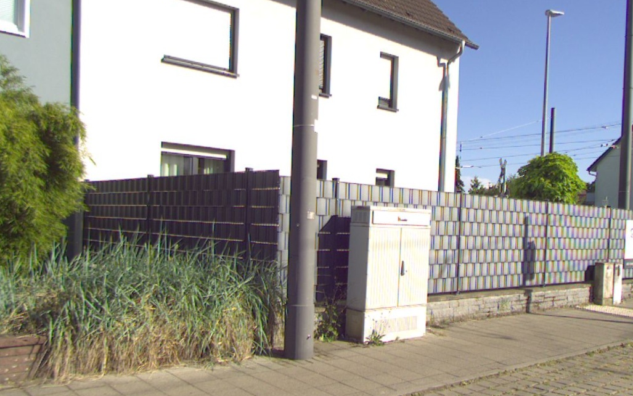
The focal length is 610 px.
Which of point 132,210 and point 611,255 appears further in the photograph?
point 611,255

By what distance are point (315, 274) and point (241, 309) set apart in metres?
0.82

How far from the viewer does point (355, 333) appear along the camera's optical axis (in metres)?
7.17

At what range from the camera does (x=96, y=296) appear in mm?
5483

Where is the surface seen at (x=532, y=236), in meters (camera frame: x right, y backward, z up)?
(3.67, -10.34, -0.63)

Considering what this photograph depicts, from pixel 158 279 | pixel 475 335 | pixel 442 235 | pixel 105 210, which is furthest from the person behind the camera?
pixel 105 210

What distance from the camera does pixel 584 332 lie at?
8.32m

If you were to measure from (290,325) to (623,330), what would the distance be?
5252 mm

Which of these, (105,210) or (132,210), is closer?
(132,210)

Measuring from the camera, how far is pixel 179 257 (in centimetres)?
714

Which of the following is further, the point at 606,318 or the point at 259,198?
the point at 606,318

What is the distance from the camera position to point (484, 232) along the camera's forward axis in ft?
30.9

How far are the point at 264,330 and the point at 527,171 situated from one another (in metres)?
14.3

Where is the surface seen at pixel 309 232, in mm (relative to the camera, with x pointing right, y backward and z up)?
(-69, -6249, -348)

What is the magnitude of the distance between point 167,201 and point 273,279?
8.84 ft

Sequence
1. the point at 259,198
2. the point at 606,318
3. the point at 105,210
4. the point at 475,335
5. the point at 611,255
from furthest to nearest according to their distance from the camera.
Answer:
the point at 611,255 > the point at 105,210 > the point at 606,318 > the point at 475,335 > the point at 259,198

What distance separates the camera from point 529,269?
33.7ft

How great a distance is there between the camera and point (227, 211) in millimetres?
7662

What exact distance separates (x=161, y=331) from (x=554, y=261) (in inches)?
304

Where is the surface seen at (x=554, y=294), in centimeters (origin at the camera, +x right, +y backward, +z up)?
(419, -1067, -163)

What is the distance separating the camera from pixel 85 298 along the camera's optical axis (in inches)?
211

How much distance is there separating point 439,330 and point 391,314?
0.97 meters

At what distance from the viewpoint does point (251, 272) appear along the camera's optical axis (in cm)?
650
